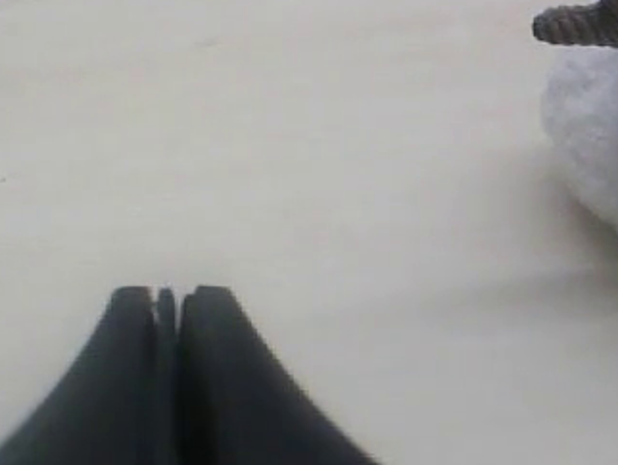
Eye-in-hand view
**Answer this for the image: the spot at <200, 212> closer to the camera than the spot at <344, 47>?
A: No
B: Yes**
B: Yes

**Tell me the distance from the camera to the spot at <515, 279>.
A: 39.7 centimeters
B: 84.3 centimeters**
A: 39.7 centimeters

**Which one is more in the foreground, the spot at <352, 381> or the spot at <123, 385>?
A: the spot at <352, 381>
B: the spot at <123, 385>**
B: the spot at <123, 385>

